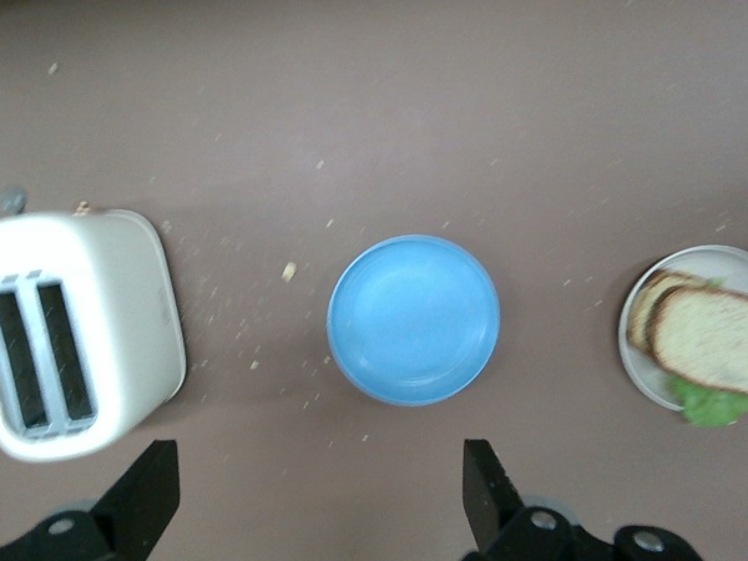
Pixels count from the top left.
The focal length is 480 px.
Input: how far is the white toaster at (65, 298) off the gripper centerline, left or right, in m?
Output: 0.253 m left.
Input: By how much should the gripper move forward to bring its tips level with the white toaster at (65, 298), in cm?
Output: 27.5 cm along the approach axis.
